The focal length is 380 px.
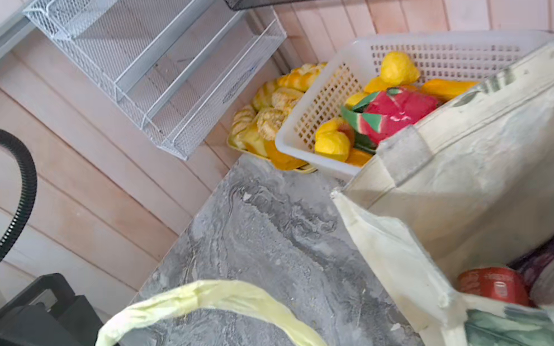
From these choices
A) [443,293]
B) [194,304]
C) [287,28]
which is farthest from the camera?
[287,28]

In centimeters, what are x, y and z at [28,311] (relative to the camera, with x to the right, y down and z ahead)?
(-12.4, 6.5, 19.6)

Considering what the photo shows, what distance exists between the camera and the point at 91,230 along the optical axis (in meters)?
0.742

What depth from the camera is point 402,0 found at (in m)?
0.604

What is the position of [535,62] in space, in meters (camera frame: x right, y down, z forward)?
(0.198, -0.079, 0.275)

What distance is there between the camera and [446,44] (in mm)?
556

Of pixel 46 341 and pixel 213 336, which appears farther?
pixel 213 336

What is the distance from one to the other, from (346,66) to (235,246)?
1.210ft

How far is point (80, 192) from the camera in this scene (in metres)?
0.716

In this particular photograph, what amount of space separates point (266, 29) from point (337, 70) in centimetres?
16.7

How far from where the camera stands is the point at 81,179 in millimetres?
714

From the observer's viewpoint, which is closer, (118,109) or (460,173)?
(460,173)

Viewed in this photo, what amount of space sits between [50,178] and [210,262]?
1.021 ft

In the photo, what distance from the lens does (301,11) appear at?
77.8 cm

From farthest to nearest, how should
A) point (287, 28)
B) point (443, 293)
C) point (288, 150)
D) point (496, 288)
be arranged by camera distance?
point (287, 28)
point (288, 150)
point (496, 288)
point (443, 293)

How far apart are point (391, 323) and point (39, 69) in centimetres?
65.2

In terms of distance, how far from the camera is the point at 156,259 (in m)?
0.833

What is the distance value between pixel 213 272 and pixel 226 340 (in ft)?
0.424

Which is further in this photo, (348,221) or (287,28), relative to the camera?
(287,28)

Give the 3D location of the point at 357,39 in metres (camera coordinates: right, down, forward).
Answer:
(0.148, -0.229, 0.678)

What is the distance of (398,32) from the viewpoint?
655 mm

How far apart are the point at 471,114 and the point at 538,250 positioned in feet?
0.666

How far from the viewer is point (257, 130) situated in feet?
2.518
